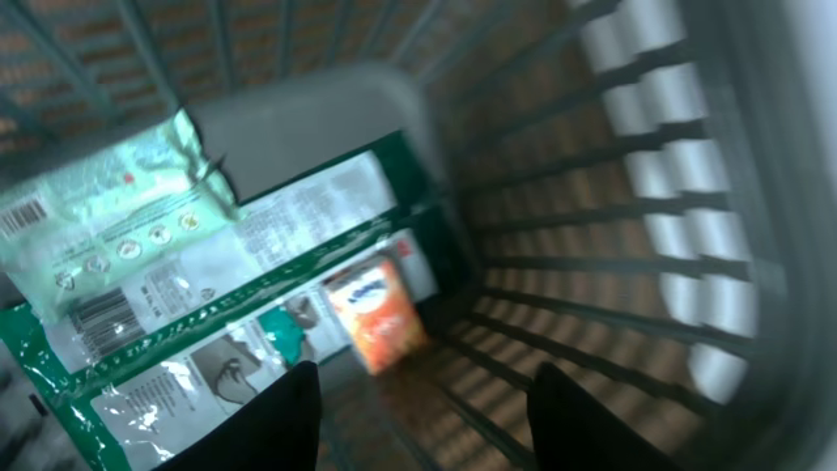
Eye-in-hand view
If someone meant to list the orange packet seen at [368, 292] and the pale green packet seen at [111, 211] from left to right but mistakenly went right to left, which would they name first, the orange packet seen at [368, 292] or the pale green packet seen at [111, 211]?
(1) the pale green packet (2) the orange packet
(2) the orange packet
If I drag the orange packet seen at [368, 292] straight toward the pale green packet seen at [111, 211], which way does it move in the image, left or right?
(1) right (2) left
(2) left
